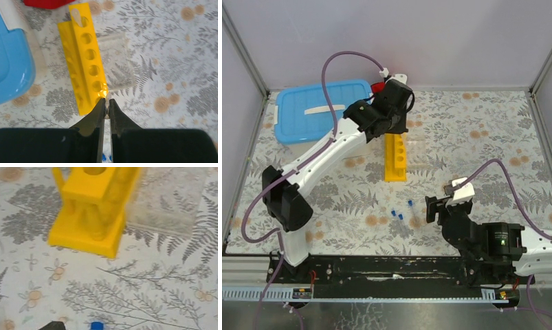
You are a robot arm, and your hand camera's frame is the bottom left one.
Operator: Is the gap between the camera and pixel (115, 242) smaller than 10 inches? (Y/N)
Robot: N.
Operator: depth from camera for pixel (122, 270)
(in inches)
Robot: Approximately 15.1 inches.
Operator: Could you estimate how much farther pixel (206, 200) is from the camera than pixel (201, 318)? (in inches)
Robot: Something like 3.2 inches.
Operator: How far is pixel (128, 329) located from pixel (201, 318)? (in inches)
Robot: About 2.9 inches apart.
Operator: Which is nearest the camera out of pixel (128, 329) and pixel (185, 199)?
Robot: I'd say pixel (128, 329).
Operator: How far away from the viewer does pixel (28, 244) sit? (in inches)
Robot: Close to 16.4 inches.
